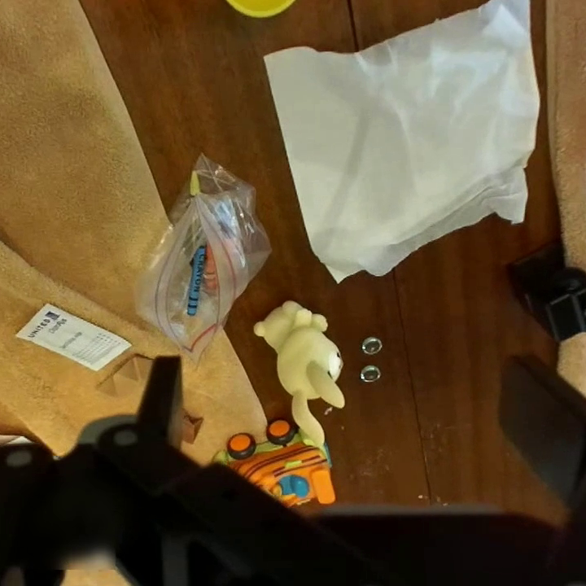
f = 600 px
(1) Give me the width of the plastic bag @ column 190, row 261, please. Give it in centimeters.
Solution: 7.2 cm
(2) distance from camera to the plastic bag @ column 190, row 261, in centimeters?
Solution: 46.0 cm
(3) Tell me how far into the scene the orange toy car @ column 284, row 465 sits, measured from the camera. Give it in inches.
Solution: 23.6 in
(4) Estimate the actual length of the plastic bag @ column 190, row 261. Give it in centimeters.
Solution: 13.6 cm
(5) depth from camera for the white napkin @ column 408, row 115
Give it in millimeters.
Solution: 449 mm
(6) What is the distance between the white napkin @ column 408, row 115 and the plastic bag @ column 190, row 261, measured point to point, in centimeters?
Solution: 19.8 cm
